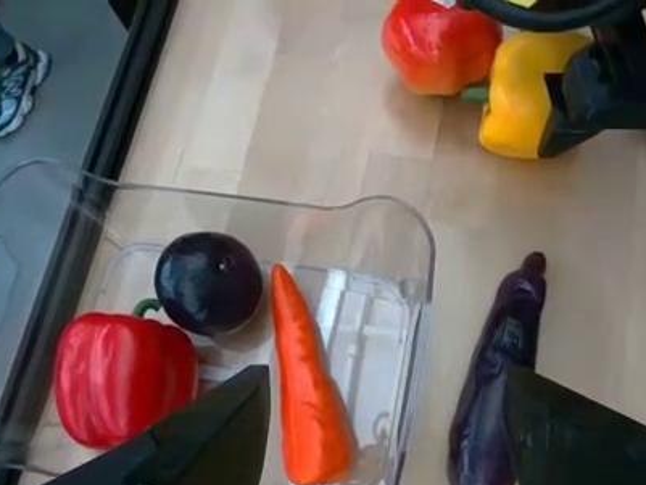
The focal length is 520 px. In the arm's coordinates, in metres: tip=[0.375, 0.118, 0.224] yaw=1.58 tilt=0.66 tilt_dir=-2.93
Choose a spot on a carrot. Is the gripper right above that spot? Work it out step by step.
Carrot: at (306, 387)
Spot straight below the gripper: (419, 433)
Error right in the picture ≈ -0.065 m
Error up in the picture ≈ 0.026 m
Picture right, in the arm's axes = (cos(yaw), sin(yaw)) = (cos(1.58), sin(1.58)) = (-0.009, 1.000)
Picture up, in the arm's axes = (-sin(yaw), cos(yaw)) = (-1.000, -0.009)
Move = error right × picture right + error up × picture up = -0.065 × (-0.009, 1.000) + 0.026 × (-1.000, -0.009) = (-0.025, -0.065) m
Goal = tip + move = (0.375, 0.118) + (-0.025, -0.065) = (0.350, 0.053) m
Length of the move = √((-0.025)² + (-0.065)²) = 0.070 m
Lined up (within 0.02 m)? 0.070 ≥ 0.02, so no
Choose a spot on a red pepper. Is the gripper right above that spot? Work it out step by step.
Red pepper: at (123, 374)
Spot straight below the gripper: (419, 433)
Error right in the picture ≈ -0.162 m
Error up in the picture ≈ 0.029 m
Picture right, in the arm's axes = (cos(yaw), sin(yaw)) = (cos(1.58), sin(1.58)) = (-0.009, 1.000)
Picture up, in the arm's axes = (-sin(yaw), cos(yaw)) = (-1.000, -0.009)
Move = error right × picture right + error up × picture up = -0.162 × (-0.009, 1.000) + 0.029 × (-1.000, -0.009) = (-0.028, -0.162) m
Goal = tip + move = (0.375, 0.118) + (-0.028, -0.162) = (0.347, -0.044) m
Length of the move = √((-0.028)² + (-0.162)²) = 0.164 m
Lined up (within 0.02 m)? 0.164 ≥ 0.02, so no
